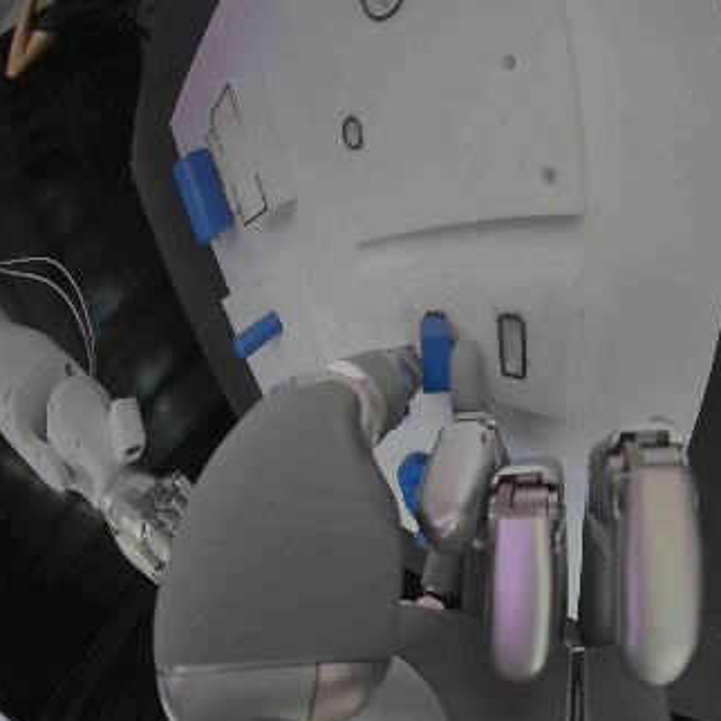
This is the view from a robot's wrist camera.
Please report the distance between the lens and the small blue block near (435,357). 12.4 cm, roughly.
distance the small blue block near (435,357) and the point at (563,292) 5.4 cm or so.
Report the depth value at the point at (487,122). 8.8 cm, roughly.
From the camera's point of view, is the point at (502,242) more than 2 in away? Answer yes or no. yes
